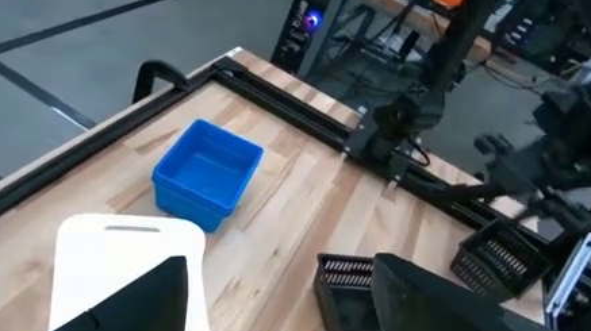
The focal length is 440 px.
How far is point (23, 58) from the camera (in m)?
2.094
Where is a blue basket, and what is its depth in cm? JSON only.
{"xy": [203, 172], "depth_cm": 67.9}
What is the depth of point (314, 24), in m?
2.647
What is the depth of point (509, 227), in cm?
82.3
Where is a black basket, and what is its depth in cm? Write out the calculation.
Location: (513, 266)
Edge pixels: (471, 236), (526, 291)
Span in pixels = √((526 - 471)² + (291 - 236)²) = 78 px
Real span ≈ 12.8 cm
Depth = focal length × real span / span in pixels = 440 × 12.8 / 78 = 72.2 cm
